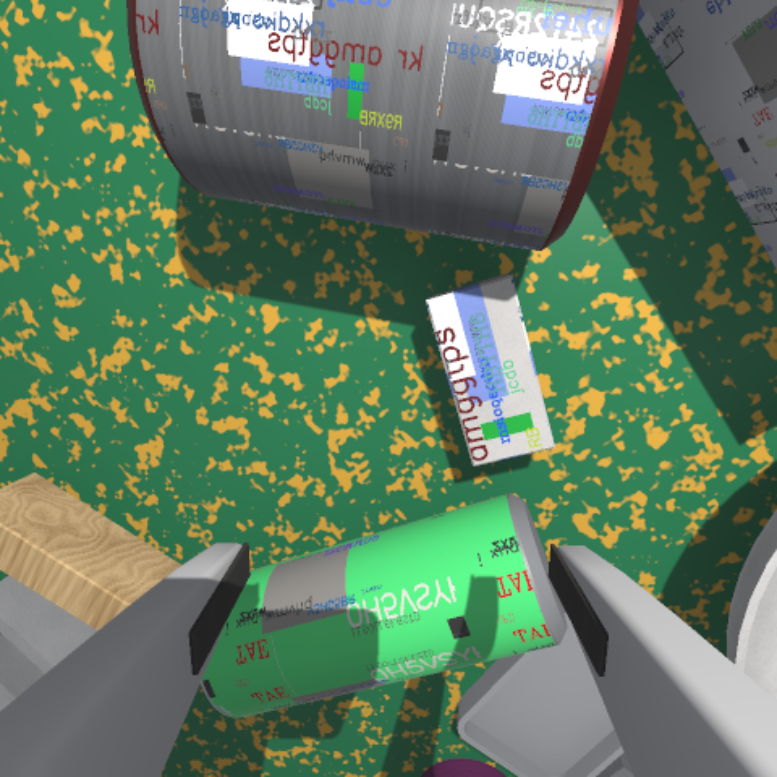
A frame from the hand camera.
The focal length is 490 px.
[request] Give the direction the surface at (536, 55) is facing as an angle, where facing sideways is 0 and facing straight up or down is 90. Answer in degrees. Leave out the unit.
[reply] 88
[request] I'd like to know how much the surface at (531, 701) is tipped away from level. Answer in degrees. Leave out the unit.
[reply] 0
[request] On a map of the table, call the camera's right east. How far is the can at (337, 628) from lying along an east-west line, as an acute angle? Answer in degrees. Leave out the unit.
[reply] 22
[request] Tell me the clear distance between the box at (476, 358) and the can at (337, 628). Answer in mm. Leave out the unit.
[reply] 15
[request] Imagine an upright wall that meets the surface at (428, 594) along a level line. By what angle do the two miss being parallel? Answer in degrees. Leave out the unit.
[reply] 58
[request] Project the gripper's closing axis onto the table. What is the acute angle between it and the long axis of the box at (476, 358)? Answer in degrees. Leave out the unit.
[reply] 73
